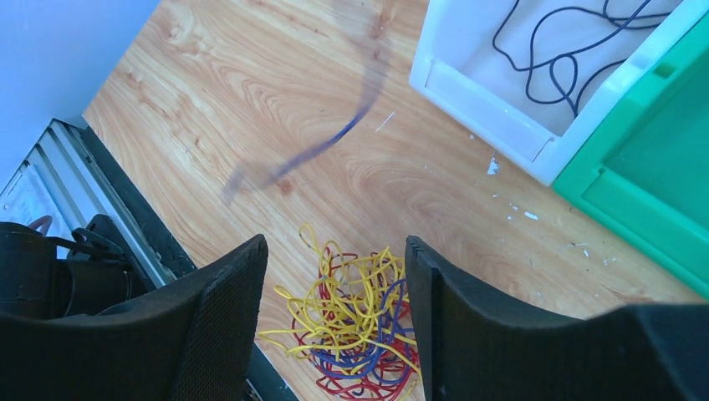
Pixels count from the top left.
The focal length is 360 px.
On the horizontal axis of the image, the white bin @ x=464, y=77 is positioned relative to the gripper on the right.
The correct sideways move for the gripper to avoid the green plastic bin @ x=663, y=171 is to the left.
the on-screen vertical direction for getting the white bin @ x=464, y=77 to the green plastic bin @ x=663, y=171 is down
